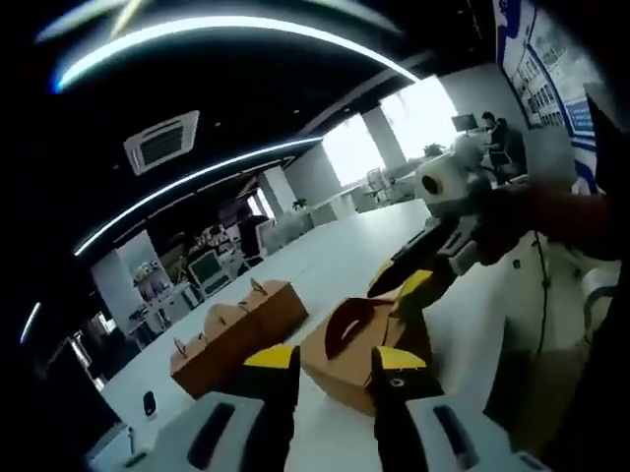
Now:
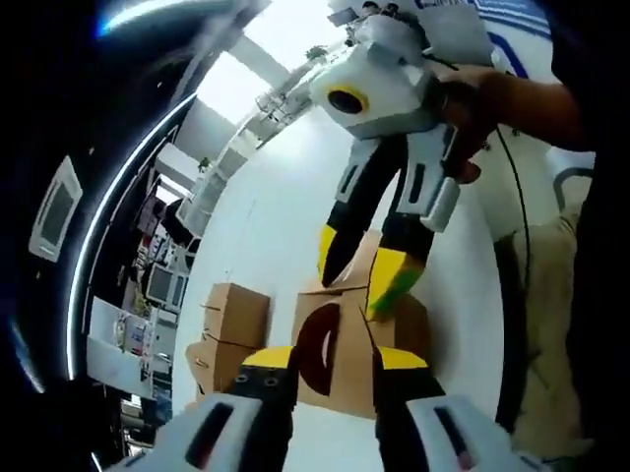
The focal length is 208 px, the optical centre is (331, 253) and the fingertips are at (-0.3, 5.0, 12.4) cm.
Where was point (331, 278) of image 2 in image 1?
[376, 294]
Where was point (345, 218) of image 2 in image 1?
[402, 258]
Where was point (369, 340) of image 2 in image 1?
[383, 338]
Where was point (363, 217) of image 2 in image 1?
[415, 264]
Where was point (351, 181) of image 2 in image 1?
[417, 238]
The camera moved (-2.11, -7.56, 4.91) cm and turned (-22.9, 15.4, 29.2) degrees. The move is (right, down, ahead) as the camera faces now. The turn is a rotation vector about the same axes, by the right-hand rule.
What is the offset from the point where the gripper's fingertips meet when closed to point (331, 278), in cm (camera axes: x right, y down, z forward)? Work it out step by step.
Same point in image 1: (376, 294)
Lens distortion: small
Corrected for the turn = (376, 294) rotated by (22.9, -15.4, -29.2) degrees = (314, 200)
Shift in y = 200 - 278 = -78 px
Pixels from centre = 200 - 253 = -53 px
Depth = (focal length * move down - pixels from centre * move ahead) / shift = (208 * (-7.56) - (-53) * 4.91) / (-78) = (-1572.48 - (-260.23)) / (-78) = -1312.25 / (-78) = 16.8 cm
Right of the camera = (x - centre x) * depth / focal length = (331 - 331) * 16.8 / 208 = 0.0 cm
Down from the camera = (y - centre y) * depth / focal length = (278 - 253) * 16.8 / 208 = 2.0 cm
From the fingertips = (right, down, depth) - fingertips = (0.0, 2.0, 16.8) - (-0.3, 5.0, 12.4) = (0.3, -3.0, 4.4) cm
If I closed now, would that point be between the fingertips? no
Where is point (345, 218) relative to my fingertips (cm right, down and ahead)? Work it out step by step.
Same point in image 1: (402, 258)
Lens distortion: small
Corrected for the turn = (402, 258) rotated by (22.9, -15.4, -29.2) degrees = (320, 152)
Shift in y = 152 - 218 = -66 px
Pixels from centre = 152 - 253 = -101 px
Depth = (focal length * move down - pixels from centre * move ahead) / shift = (208 * (-7.56) - (-101) * 4.91) / (-66) = (-1572.48 - (-495.91)) / (-66) = -1076.57 / (-66) = 16.3 cm
Right of the camera = (x - centre x) * depth / focal length = (345 - 331) * 16.3 / 208 = 1.1 cm
Down from the camera = (y - centre y) * depth / focal length = (218 - 253) * 16.3 / 208 = -2.7 cm
From the fingertips = (right, down, depth) - fingertips = (1.1, -2.7, 16.3) - (-0.3, 5.0, 12.4) = (1.4, -7.7, 3.9) cm
If I closed now, would that point be between the fingertips? no
